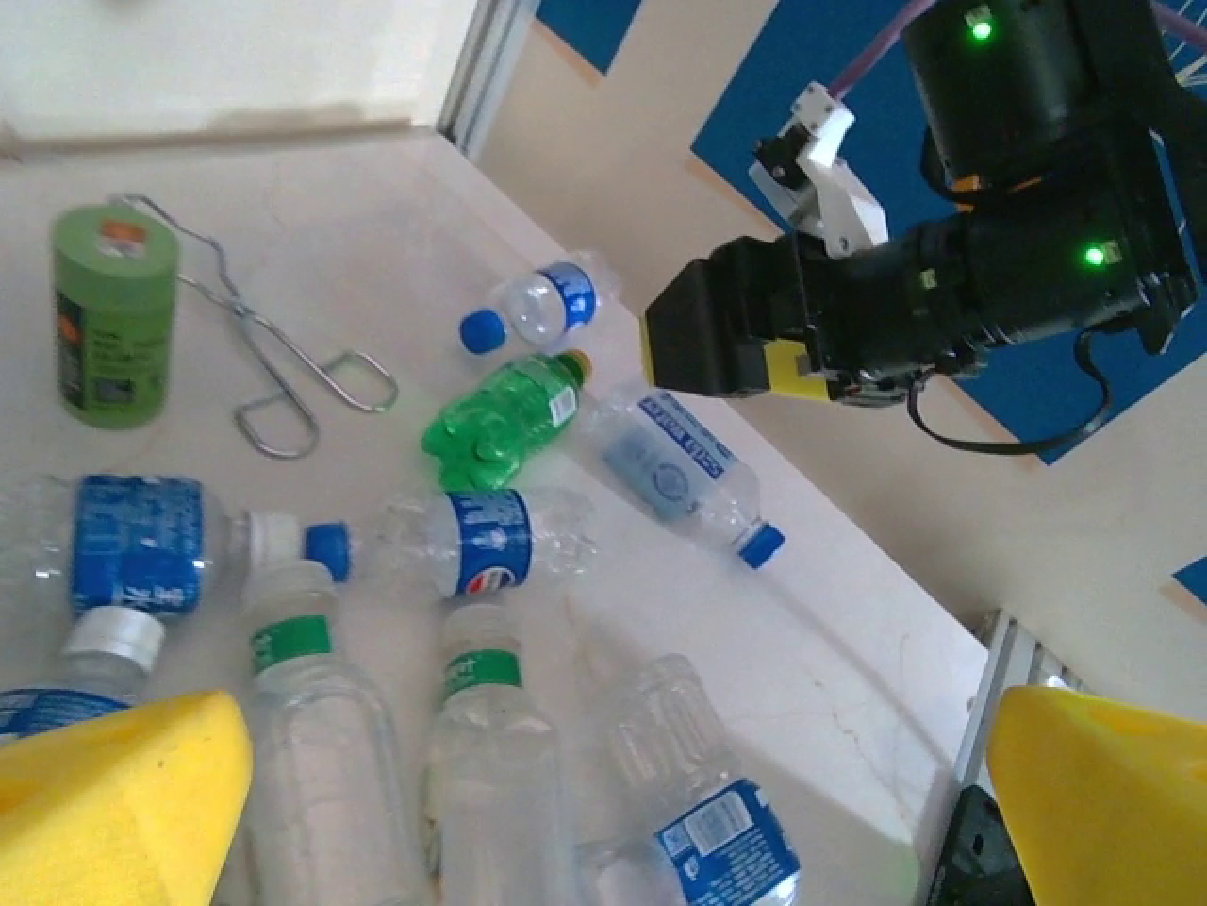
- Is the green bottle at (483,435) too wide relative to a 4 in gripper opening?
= nope
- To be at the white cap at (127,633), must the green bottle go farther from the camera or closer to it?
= closer
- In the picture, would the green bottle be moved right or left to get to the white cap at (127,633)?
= left
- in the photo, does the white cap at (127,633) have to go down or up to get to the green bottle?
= up
